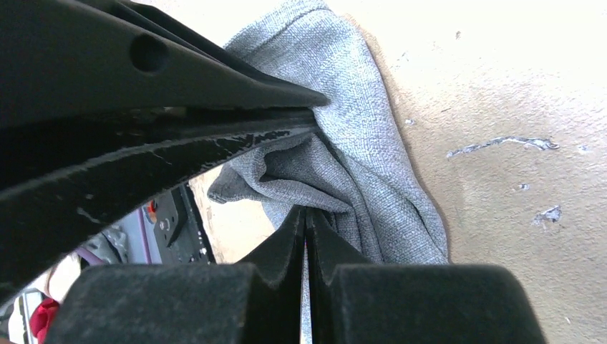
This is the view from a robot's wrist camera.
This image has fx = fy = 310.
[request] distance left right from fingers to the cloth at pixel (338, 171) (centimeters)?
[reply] right by 1.3
